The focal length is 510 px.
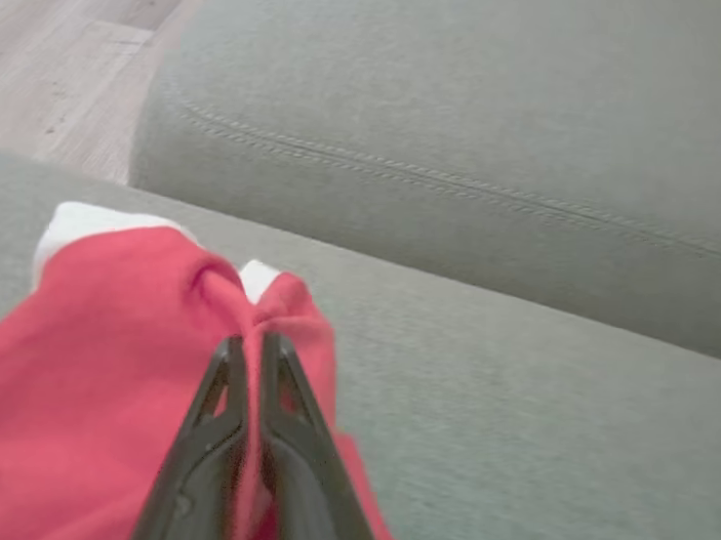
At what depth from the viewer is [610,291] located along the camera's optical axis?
0.349 meters

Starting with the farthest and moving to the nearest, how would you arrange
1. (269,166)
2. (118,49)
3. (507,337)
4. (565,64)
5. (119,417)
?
(118,49), (565,64), (269,166), (507,337), (119,417)

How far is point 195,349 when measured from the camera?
96 mm

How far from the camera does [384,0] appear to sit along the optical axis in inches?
15.42

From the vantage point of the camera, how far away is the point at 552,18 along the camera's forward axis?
1.324 ft

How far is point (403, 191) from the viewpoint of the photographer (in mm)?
335

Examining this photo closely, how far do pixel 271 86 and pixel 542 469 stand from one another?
0.273 meters

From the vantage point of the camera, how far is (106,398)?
97 mm

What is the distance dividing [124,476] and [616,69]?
402mm

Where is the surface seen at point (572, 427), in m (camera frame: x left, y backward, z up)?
(-0.075, -0.197, -0.057)

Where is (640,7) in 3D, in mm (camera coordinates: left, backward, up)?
(-205, -440, 195)

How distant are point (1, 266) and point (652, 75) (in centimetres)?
41.4

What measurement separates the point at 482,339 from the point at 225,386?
0.506 feet

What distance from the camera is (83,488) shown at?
3.60 inches

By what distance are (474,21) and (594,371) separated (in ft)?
0.890

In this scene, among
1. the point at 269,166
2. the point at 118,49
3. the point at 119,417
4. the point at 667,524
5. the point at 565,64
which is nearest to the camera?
the point at 119,417

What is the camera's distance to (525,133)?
34.5cm

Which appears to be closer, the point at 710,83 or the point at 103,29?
the point at 710,83

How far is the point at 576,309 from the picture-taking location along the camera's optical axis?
353mm

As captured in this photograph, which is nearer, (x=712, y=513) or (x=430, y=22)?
(x=712, y=513)

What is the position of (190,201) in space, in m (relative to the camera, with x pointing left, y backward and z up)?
(0.118, -0.345, 0.049)

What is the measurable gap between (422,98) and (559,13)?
0.140 metres
